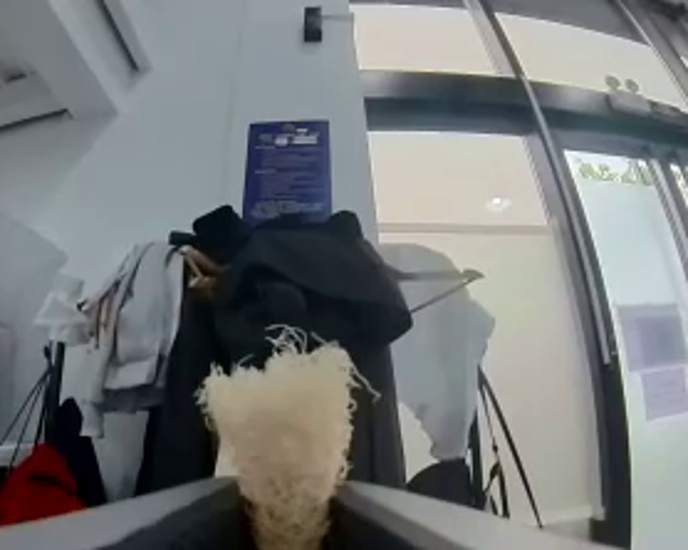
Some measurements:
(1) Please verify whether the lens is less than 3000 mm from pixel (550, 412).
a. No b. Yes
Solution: b
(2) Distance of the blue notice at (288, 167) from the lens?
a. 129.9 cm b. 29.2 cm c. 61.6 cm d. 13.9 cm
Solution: a
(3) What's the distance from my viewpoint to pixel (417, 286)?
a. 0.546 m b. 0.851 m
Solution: b
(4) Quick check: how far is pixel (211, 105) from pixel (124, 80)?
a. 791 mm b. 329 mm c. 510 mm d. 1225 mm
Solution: c
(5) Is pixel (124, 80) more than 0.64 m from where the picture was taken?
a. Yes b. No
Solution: a
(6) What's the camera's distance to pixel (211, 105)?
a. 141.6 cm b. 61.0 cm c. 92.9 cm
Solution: a
